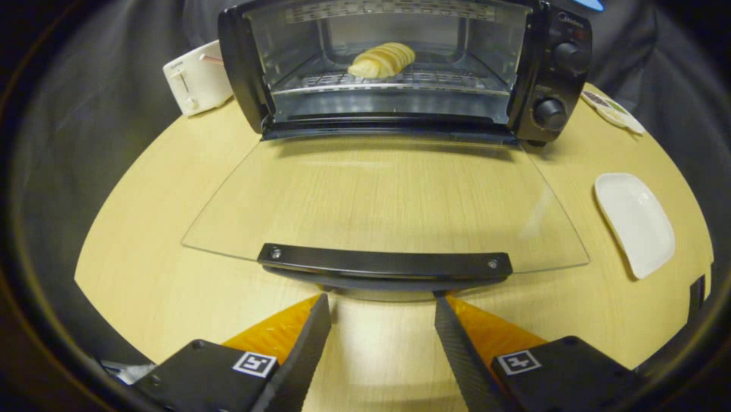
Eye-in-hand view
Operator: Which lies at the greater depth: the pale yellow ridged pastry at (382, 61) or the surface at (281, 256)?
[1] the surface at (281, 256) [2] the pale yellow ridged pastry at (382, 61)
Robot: 2
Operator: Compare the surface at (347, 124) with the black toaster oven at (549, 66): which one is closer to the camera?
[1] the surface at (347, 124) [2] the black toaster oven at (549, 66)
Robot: 2
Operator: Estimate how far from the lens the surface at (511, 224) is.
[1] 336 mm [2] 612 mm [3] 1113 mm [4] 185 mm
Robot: 4
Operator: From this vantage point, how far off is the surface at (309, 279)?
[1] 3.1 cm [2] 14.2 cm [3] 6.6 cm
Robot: 2
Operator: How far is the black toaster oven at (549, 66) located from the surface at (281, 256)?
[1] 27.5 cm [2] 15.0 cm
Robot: 1
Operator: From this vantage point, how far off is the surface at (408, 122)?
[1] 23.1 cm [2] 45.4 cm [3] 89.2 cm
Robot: 1
